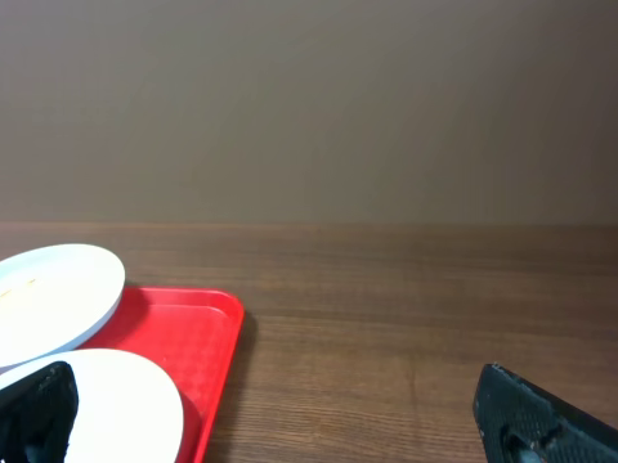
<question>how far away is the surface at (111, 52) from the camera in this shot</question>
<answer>0.530 m</answer>
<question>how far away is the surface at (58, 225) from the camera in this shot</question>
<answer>0.627 m</answer>
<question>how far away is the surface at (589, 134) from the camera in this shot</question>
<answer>0.541 m</answer>
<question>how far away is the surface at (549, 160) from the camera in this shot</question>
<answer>0.557 m</answer>
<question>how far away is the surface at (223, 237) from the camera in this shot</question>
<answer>0.586 m</answer>
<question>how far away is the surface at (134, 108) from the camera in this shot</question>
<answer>0.563 m</answer>
